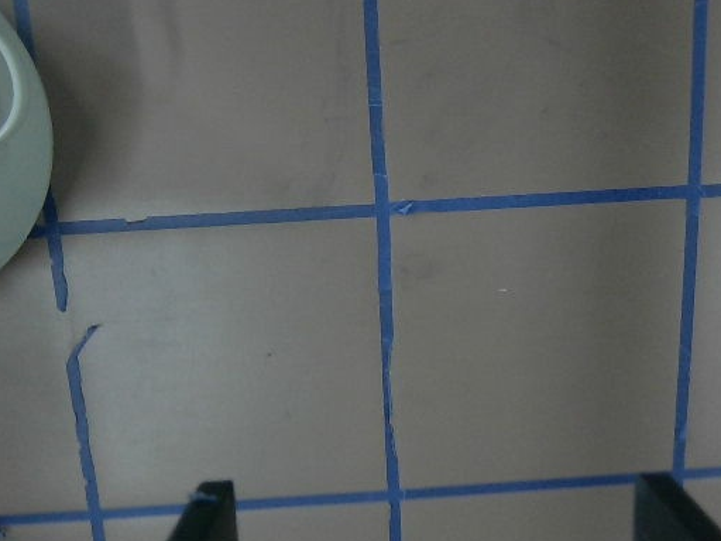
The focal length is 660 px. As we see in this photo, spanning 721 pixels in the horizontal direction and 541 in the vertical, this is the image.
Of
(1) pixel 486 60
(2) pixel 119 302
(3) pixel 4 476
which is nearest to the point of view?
(1) pixel 486 60

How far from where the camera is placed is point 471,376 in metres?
0.52

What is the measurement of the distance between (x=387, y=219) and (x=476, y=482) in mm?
232

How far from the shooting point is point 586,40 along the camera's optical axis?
0.46 m

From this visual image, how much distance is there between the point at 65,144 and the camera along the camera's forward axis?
47.8 centimetres

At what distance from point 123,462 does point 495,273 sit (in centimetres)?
33.4

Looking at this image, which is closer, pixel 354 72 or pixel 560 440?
pixel 354 72

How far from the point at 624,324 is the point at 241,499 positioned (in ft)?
1.11

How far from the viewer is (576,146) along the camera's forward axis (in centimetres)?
47.9

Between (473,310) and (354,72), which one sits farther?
(473,310)

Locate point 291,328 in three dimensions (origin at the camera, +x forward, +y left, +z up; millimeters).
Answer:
(512, 53, -45)

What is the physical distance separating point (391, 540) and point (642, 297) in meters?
0.29

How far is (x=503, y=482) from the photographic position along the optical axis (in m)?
0.54

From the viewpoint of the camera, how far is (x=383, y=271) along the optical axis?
1.643 ft

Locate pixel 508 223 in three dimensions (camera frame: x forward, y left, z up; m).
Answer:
(0.492, -0.112, 0.035)

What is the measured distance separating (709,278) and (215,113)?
39.6cm

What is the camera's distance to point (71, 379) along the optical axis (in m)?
0.52

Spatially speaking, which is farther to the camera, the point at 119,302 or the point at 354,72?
the point at 119,302

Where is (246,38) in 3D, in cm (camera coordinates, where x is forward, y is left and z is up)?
(46.1, 8.0, 16.3)

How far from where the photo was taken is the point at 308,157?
1.577 ft

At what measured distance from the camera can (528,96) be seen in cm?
47.1

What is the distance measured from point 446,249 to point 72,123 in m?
0.29

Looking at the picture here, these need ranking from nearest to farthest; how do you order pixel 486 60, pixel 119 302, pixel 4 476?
pixel 486 60
pixel 119 302
pixel 4 476
